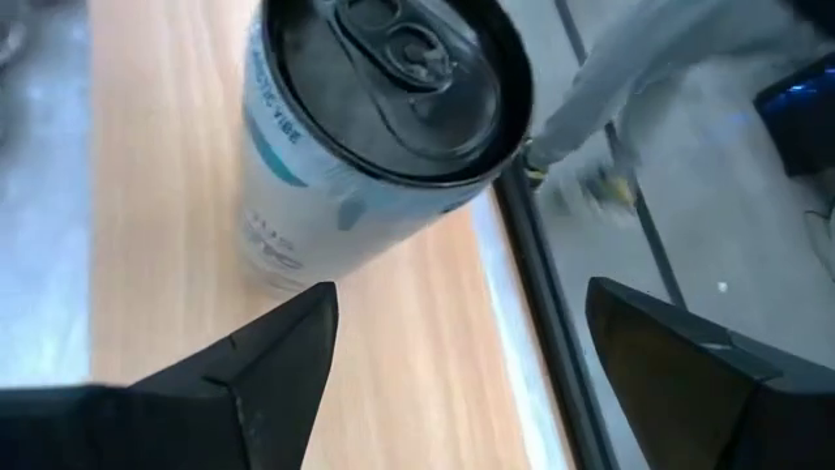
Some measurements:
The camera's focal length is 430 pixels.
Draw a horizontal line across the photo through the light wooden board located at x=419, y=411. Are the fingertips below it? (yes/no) no
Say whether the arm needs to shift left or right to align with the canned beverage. left
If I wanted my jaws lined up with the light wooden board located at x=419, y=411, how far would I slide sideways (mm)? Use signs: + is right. -9
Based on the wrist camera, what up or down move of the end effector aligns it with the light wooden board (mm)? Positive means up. -104
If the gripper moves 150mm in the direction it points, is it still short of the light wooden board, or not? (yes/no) no
